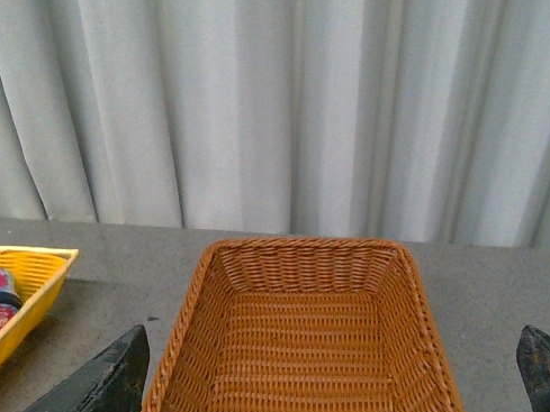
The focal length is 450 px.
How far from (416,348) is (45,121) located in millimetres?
569

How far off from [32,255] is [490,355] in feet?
1.78

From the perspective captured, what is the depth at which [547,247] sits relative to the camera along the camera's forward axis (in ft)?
2.23

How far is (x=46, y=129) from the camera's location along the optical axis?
2.122ft

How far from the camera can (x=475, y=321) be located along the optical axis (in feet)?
1.69

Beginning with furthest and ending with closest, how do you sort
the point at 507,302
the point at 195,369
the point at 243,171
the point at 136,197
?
the point at 136,197, the point at 243,171, the point at 507,302, the point at 195,369

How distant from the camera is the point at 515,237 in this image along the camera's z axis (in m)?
0.66

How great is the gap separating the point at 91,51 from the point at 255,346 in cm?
41.4

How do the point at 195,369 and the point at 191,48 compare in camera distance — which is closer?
the point at 195,369

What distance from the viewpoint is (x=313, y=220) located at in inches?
27.40

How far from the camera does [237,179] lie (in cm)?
66.1

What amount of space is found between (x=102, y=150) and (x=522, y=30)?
58.9 centimetres

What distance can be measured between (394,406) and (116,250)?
45.7 centimetres

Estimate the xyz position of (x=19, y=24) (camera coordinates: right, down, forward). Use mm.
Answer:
(-319, -228, 582)

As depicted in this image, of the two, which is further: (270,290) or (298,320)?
(270,290)

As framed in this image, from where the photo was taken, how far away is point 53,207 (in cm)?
72.5

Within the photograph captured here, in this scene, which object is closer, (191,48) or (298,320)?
(298,320)

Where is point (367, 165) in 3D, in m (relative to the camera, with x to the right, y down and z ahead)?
(0.131, -0.057, 0.640)

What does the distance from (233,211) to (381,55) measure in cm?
30.5

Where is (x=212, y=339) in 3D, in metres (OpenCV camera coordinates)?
(-0.065, 0.138, 0.456)

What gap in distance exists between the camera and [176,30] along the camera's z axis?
23.33 inches

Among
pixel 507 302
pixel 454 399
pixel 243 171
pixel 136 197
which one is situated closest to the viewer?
pixel 454 399

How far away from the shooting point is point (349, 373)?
431 mm
